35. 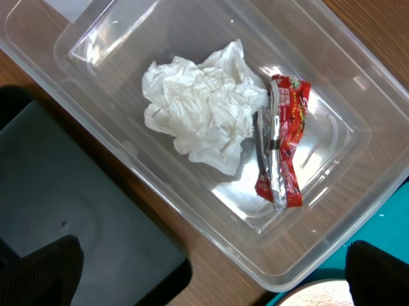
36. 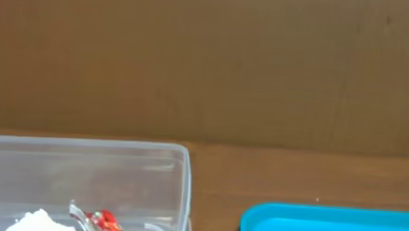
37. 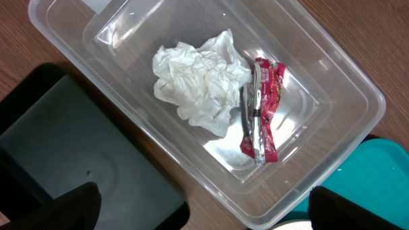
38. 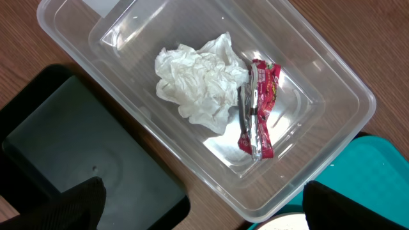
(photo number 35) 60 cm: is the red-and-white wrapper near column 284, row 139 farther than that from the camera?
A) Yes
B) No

B

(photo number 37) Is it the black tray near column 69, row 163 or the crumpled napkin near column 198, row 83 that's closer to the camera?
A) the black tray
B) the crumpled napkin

B

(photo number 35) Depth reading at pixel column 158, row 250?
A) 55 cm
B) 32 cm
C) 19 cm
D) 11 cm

B

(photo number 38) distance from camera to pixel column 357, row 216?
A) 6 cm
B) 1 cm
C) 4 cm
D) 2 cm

A

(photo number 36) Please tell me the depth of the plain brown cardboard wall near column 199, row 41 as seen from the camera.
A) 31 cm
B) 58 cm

B

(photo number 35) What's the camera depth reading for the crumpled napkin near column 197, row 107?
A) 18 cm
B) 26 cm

B

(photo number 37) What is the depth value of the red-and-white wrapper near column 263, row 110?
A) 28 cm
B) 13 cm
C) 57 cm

A

